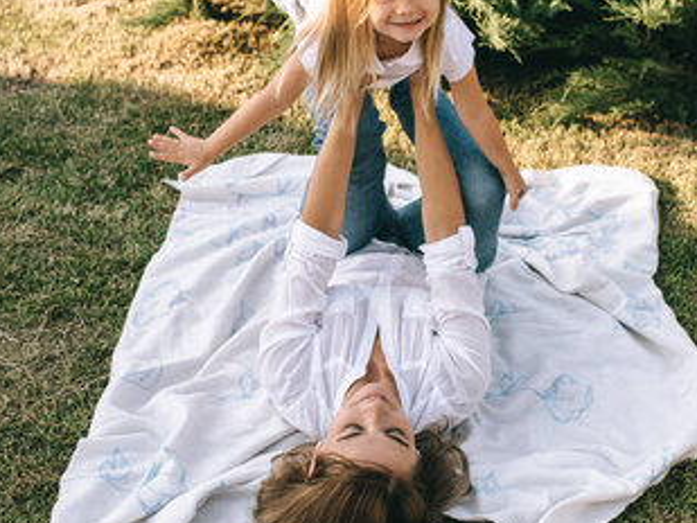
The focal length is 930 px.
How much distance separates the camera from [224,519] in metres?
2.90

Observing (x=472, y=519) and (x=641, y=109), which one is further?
(x=641, y=109)

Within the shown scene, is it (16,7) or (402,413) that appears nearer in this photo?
(402,413)

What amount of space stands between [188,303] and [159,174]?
996 mm

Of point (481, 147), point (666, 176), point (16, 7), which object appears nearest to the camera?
point (481, 147)

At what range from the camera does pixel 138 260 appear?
13.0 ft

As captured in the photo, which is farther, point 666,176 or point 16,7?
point 16,7

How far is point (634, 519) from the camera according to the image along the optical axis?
2813mm

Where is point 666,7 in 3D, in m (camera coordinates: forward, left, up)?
(4.23, -1.50, 1.20)

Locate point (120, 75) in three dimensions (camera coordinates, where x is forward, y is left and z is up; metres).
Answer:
(5.23, 1.24, 1.02)

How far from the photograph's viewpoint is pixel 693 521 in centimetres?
279

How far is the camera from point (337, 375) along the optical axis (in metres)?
3.06

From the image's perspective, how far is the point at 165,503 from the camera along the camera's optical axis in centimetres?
292

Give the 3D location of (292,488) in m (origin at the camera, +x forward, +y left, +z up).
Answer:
(2.76, 0.16, -0.66)

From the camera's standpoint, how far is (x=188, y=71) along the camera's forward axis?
5.26 m

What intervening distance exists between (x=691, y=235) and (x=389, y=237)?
4.44ft

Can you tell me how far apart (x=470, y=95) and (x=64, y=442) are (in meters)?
1.82

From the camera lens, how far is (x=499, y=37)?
14.5 feet

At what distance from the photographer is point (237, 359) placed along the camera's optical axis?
3474 millimetres

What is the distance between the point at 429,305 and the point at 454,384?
1.19 ft

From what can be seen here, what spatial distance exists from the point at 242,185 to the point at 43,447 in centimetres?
161

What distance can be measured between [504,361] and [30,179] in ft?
7.82

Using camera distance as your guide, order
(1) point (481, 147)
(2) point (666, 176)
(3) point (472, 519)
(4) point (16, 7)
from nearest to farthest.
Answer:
(3) point (472, 519) < (1) point (481, 147) < (2) point (666, 176) < (4) point (16, 7)
